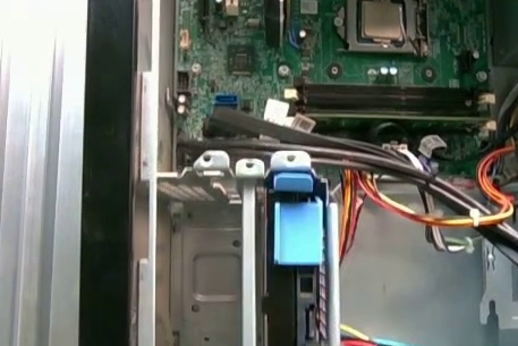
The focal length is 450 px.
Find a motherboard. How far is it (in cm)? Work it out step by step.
Position in the image: (357, 25)
Edges: (177, 35), (487, 35)
Size in pixels = 487 - 177 = 310 px
Physical size ≈ 24.4 cm
Depth = focal length · physical size / size in pixels = 450 · 24.4 / 310 = 35.4 cm
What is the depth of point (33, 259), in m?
0.33
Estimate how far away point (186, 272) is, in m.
0.34
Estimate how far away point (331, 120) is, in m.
0.32
